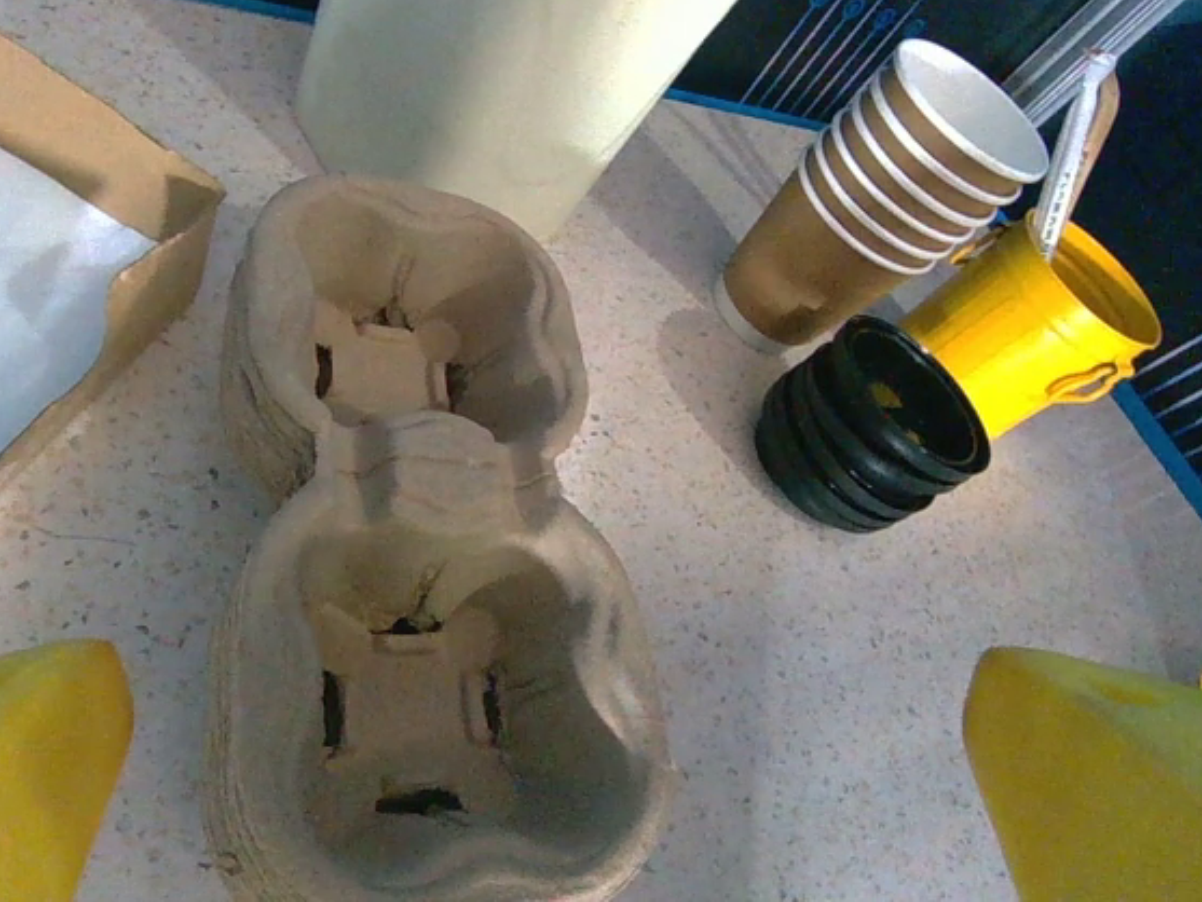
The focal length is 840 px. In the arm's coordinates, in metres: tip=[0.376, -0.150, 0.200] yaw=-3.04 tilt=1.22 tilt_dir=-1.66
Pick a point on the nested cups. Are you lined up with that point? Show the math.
Nested cups: at (898, 180)
Spot straight below the gripper: (300, 856)
Gap right in the picture ≈ 0.201 m
Gap up in the picture ≈ 0.277 m
Picture right, in the arm's axes = (cos(yaw), sin(yaw)) = (cos(-3.04), sin(-3.04)) = (-0.995, -0.101)
Picture up, in the arm's axes = (-sin(yaw), cos(yaw)) = (0.101, -0.995)
Move = gap right × picture right + gap up × picture up = 0.201 × (-0.995, -0.101) + 0.277 × (0.101, -0.995) = (-0.172, -0.296) m
New position = tip + move = (0.376, -0.150) + (-0.172, -0.296) = (0.204, -0.446) m
Distance to move = √((-0.172)² + (-0.296)²) = 0.342 m
Lined up (within 0.02 m)? 0.342 ≥ 0.02, so no
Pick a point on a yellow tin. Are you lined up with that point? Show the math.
Yellow tin: at (1039, 320)
Spot straight below the gripper: (300, 856)
Gap right in the picture ≈ 0.330 m
Gap up in the picture ≈ 0.275 m
Picture right, in the arm's axes = (cos(yaw), sin(yaw)) = (cos(-3.04), sin(-3.04)) = (-0.995, -0.101)
Picture up, in the arm's axes = (-sin(yaw), cos(yaw)) = (0.101, -0.995)
Move = gap right × picture right + gap up × picture up = 0.330 × (-0.995, -0.101) + 0.275 × (0.101, -0.995) = (-0.301, -0.307) m
New position = tip + move = (0.376, -0.150) + (-0.301, -0.307) = (0.075, -0.457) m
Distance to move = √((-0.301)² + (-0.307)²) = 0.430 m
Lined up (within 0.02 m)? 0.430 ≥ 0.02, so no
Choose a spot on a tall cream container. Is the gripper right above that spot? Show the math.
Tall cream container: at (531, 18)
Spot straight below the gripper: (300, 856)
Gap right in the picture ≈ 0.016 m
Gap up in the picture ≈ 0.249 m
Picture right, in the arm's axes = (cos(yaw), sin(yaw)) = (cos(-3.04), sin(-3.04)) = (-0.995, -0.101)
Picture up, in the arm's axes = (-sin(yaw), cos(yaw)) = (0.101, -0.995)
Move = gap right × picture right + gap up × picture up = 0.016 × (-0.995, -0.101) + 0.249 × (0.101, -0.995) = (0.009, -0.249) m
New position = tip + move = (0.376, -0.150) + (0.009, -0.249) = (0.385, -0.399) m
Distance to move = √(0.009² + (-0.249)²) = 0.249 m
Lined up (within 0.02 m)? 0.249 ≥ 0.02, so no
